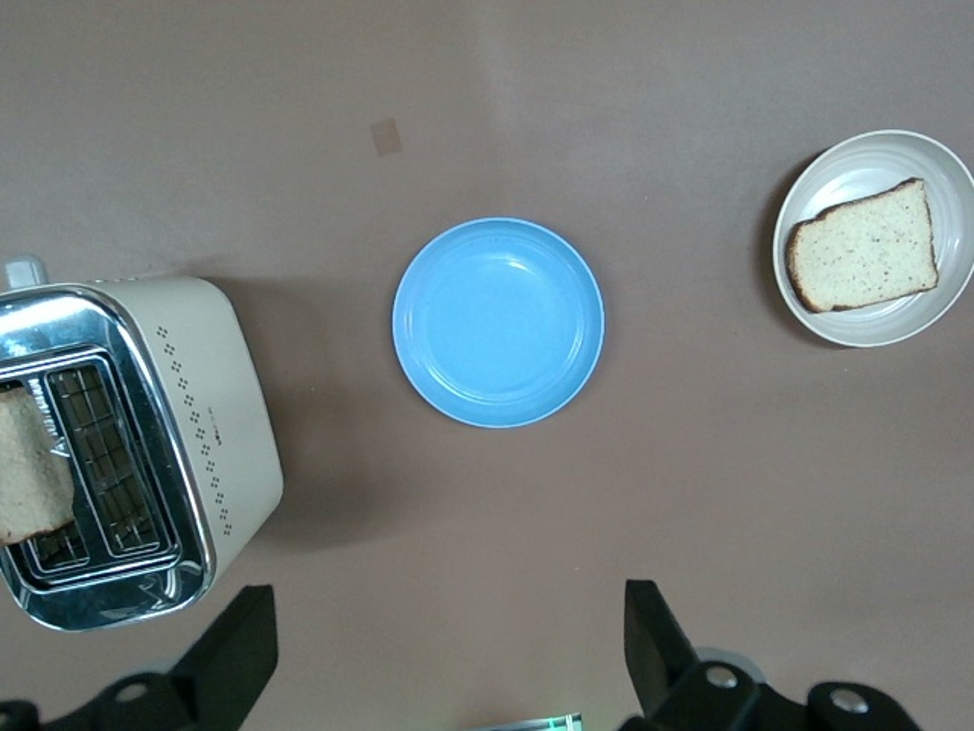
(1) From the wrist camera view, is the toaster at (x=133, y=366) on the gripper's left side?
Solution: yep
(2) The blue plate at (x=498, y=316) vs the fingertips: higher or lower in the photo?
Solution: higher
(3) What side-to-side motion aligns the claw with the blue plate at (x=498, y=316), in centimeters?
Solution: 1.6 to the right
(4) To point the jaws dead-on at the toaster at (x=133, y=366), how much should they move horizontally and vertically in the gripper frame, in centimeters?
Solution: 23.2 to the left, 4.6 up
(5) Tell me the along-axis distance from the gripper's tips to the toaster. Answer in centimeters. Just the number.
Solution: 23.5
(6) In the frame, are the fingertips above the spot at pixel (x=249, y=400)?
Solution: nope
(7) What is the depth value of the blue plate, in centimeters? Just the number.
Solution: 56.9
